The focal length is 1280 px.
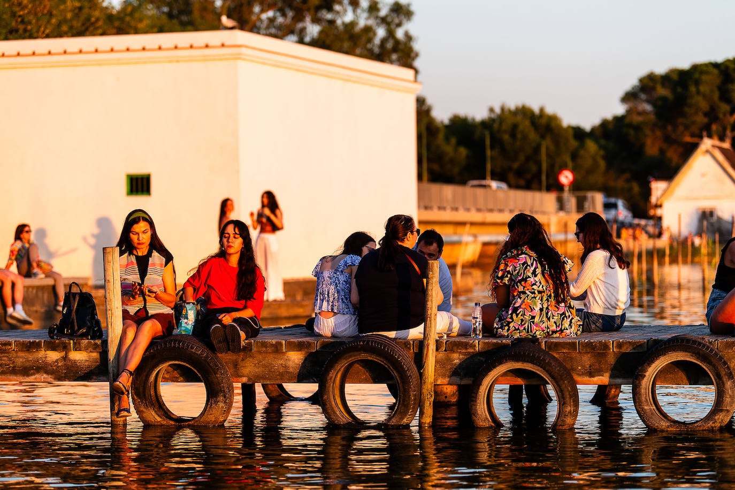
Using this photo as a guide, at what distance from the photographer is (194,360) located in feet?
37.1

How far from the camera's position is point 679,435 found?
10.7 meters

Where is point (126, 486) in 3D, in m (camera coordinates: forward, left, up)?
(8.70, 1.64, -1.64)

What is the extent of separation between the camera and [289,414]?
495 inches

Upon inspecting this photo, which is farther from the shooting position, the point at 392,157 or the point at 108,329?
the point at 392,157

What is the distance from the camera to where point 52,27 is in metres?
49.8

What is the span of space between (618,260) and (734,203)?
2650 inches

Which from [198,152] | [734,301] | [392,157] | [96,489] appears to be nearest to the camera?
[96,489]

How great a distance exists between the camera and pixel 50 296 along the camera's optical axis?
901 inches

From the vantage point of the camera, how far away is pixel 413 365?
11.1 m

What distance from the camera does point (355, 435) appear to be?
35.9ft

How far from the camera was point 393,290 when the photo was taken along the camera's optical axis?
11.3m

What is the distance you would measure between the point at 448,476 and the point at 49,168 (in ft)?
64.4

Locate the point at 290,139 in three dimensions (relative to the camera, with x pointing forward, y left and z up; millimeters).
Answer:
(27547, 1663, 2262)

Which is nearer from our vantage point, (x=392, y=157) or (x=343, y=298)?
(x=343, y=298)

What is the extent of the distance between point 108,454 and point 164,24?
57.4 meters

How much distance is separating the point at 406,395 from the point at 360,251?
1.55 metres

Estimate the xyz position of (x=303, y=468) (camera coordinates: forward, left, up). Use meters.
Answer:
(9.38, 0.47, -1.64)

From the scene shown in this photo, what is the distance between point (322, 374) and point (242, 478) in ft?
7.70

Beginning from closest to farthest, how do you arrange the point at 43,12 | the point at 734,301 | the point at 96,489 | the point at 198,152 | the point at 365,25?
the point at 96,489 → the point at 734,301 → the point at 198,152 → the point at 43,12 → the point at 365,25

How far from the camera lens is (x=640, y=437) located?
10.7 m

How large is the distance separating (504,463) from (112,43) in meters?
18.9

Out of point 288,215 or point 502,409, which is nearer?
point 502,409
